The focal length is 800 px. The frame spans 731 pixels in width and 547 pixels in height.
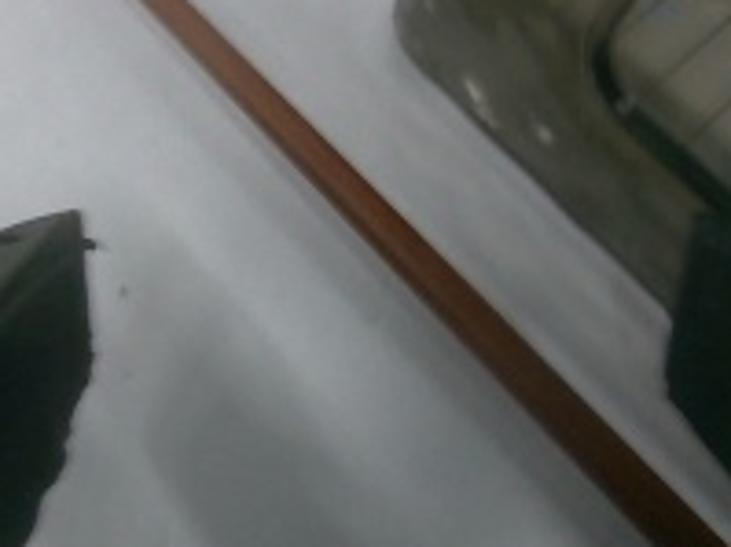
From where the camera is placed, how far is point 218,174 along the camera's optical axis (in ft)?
0.420

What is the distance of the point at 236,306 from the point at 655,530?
6.8 cm

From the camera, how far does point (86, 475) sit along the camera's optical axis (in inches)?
4.49

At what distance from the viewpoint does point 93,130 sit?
0.128 m

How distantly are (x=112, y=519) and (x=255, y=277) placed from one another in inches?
1.60

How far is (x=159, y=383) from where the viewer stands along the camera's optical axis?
4.67 inches

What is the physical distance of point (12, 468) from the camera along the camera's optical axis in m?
0.068

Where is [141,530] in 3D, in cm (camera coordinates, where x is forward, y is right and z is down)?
(11.3, -3.2, 3.6)

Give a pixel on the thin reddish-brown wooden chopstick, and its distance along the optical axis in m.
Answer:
[332, 170], 0.130 m

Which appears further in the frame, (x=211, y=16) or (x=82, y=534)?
(x=211, y=16)

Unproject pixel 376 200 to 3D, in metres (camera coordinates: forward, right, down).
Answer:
(0.129, 0.002, -0.012)

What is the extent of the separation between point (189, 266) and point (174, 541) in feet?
0.132

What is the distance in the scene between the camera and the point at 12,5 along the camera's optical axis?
133mm

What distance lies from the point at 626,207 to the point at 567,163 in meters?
0.011

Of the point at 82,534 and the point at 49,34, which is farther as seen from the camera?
the point at 49,34

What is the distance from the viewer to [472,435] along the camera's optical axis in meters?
0.121

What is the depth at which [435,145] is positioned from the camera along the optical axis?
0.435 ft
